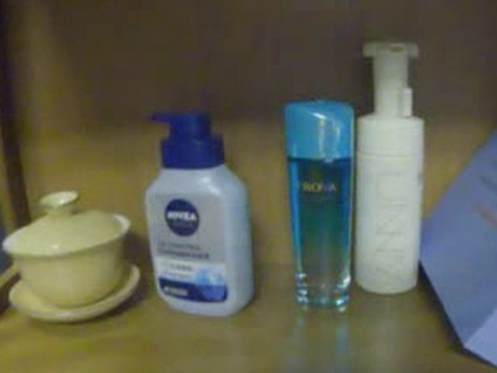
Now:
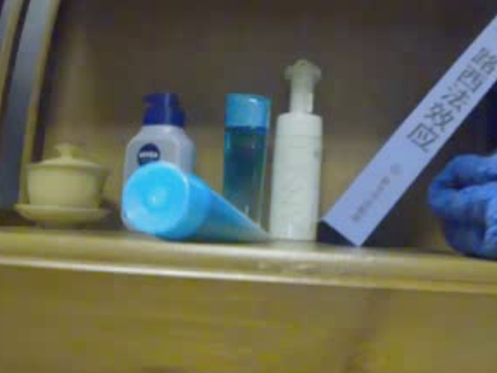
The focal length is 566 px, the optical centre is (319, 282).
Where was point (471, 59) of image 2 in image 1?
out of view
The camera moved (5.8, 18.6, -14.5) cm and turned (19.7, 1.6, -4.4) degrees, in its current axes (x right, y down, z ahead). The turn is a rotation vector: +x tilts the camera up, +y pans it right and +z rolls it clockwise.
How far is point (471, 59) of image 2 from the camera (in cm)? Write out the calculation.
Match in image 1: out of view, so can't triangulate
Estimated depth ≈ 38.9 cm
